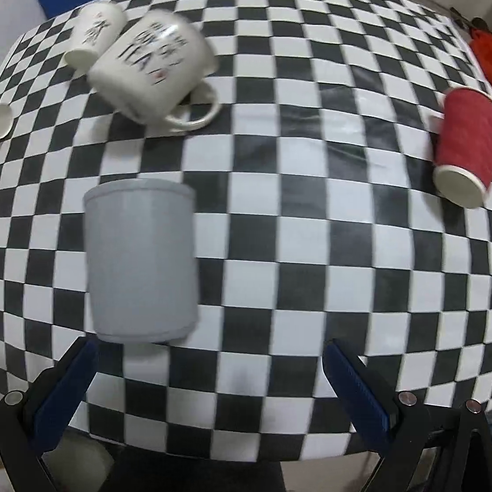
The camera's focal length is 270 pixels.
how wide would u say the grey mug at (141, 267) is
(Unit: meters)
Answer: 0.075m
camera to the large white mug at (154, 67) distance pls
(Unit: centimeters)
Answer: 17.5cm
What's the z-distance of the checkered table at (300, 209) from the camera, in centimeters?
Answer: 22.6cm
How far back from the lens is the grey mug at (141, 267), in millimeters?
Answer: 160mm
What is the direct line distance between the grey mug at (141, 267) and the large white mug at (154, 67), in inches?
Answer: 6.2in
